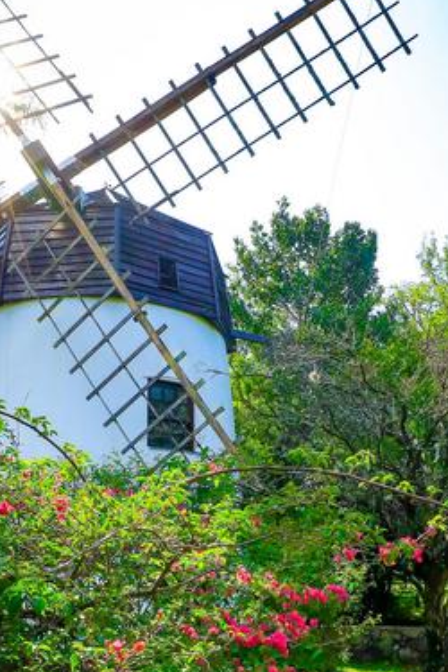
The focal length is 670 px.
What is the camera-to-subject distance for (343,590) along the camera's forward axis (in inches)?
191

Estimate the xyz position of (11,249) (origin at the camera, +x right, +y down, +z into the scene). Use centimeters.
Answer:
(-421, -156, 1430)

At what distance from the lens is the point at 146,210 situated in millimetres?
12867

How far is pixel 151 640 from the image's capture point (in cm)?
246

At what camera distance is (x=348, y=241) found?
33.5 meters

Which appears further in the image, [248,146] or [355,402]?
[248,146]

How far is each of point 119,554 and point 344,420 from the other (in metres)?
7.16

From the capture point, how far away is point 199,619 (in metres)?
2.90

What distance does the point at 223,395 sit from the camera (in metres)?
14.6

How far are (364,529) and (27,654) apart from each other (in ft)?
15.2

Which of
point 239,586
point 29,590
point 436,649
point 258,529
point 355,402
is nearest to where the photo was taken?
point 29,590

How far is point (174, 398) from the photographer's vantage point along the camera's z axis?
45.9ft

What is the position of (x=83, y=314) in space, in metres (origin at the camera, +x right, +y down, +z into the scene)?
(-2.65, -0.30, 13.23)

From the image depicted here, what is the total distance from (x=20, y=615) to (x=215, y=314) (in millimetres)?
12713

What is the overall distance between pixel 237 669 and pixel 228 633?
35 cm

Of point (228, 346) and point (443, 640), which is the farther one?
point (228, 346)

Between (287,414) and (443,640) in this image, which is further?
(287,414)

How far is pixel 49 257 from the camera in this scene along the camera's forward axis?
550 inches

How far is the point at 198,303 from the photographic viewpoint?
14708mm

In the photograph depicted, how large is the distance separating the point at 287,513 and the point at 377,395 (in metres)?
3.19

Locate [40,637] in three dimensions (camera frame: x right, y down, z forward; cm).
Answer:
(-72, 116, 244)

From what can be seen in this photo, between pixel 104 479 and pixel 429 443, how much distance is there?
437cm

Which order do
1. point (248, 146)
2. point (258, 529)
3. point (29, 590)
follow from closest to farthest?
point (29, 590), point (258, 529), point (248, 146)
